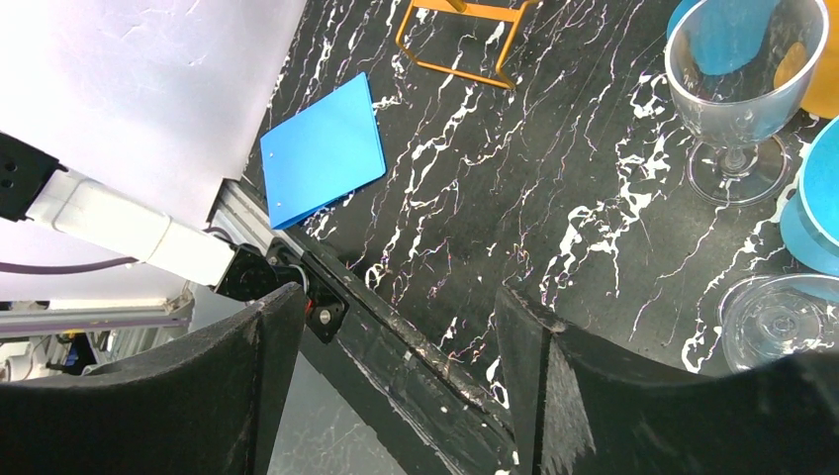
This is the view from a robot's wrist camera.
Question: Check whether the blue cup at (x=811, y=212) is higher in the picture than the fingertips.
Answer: yes

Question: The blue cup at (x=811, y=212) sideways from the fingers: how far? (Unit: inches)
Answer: 7.3 inches to the right

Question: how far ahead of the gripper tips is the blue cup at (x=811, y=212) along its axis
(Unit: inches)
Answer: 1.9 inches

